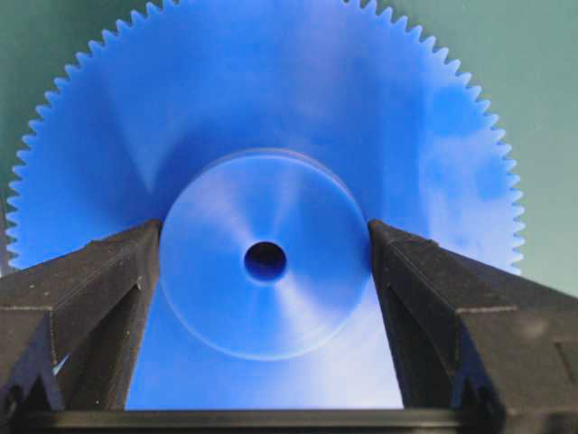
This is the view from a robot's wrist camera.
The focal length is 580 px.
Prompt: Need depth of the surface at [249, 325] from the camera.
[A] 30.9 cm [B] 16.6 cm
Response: B

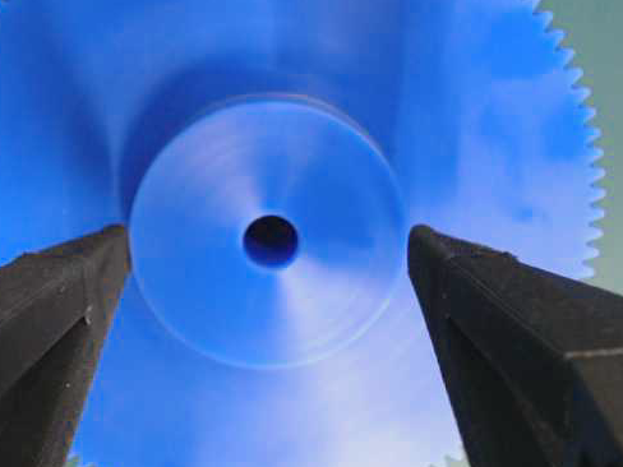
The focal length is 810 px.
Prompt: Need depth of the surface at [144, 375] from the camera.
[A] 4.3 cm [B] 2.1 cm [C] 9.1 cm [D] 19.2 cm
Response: D

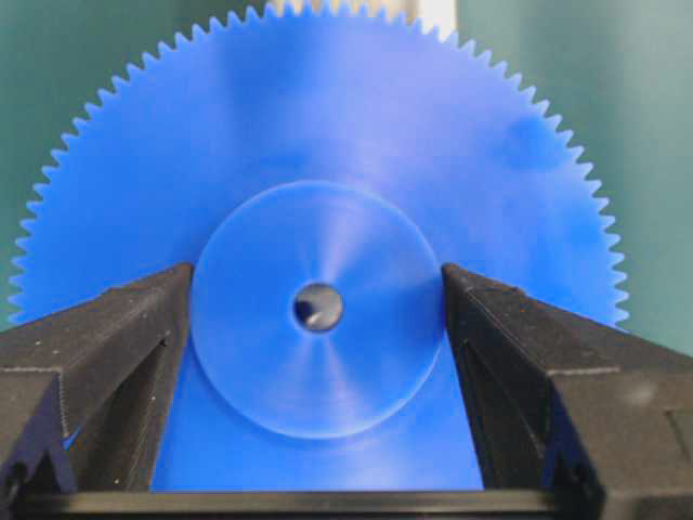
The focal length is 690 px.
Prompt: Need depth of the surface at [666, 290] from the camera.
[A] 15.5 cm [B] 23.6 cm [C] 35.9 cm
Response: B

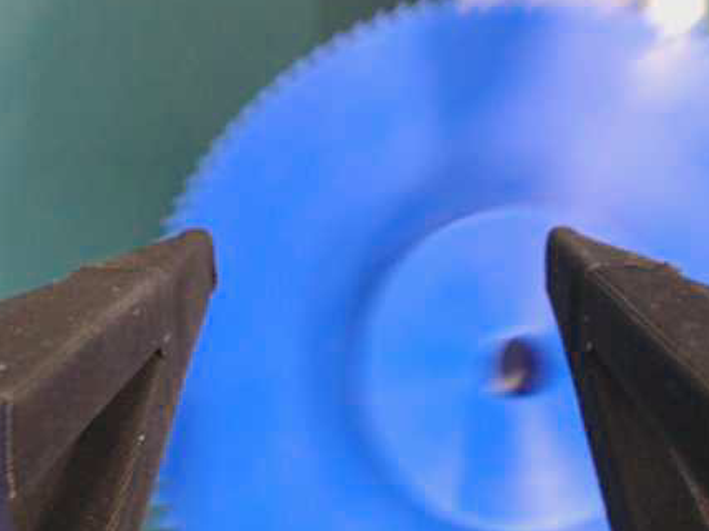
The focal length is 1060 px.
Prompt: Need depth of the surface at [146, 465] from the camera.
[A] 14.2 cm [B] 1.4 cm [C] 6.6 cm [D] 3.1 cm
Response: A

